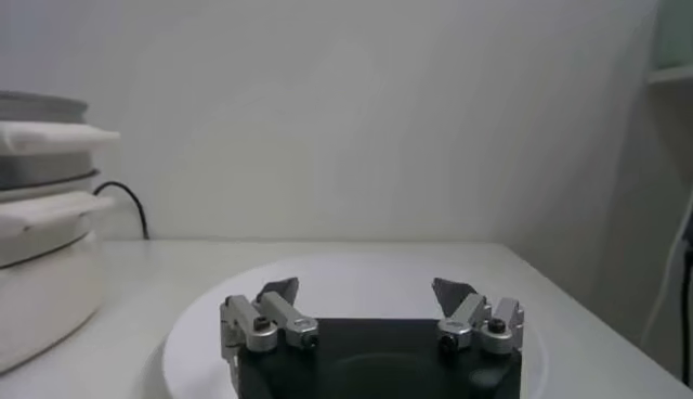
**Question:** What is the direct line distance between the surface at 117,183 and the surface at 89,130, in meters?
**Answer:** About 0.363 meters, straight-line.

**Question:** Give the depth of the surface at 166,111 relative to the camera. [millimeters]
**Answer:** I'd say 590 millimeters.

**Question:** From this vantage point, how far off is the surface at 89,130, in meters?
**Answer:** That's 0.305 meters.

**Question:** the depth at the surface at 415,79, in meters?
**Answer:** Its depth is about 0.566 meters.

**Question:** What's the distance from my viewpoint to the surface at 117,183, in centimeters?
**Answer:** Somewhere near 61.7 centimeters.

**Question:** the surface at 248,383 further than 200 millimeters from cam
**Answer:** No

